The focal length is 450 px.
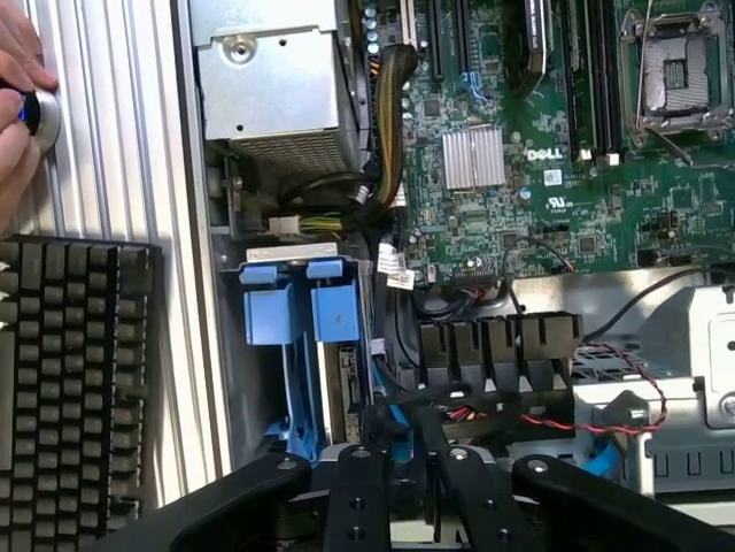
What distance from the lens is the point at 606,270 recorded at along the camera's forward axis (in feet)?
1.139

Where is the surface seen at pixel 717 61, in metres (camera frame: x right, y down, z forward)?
(0.262, -0.164, 0.335)

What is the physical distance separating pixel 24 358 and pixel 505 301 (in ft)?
1.281

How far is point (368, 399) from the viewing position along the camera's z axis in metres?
0.228

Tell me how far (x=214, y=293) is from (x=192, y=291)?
0.196m

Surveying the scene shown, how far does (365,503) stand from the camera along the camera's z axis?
0.276ft

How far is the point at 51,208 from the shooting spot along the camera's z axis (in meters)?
0.389

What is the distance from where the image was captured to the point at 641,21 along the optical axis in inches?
13.22

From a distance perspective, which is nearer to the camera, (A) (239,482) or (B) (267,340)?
(A) (239,482)

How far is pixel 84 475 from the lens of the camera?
36.2cm

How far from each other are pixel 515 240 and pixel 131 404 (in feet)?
1.090

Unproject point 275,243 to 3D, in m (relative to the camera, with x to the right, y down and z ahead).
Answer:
(-0.055, -0.023, 0.272)

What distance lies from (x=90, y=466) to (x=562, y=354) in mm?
369

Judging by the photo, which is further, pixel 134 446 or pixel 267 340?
pixel 134 446

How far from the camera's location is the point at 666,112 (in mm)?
337

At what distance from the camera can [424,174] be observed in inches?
13.77

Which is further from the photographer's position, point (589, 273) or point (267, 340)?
point (589, 273)
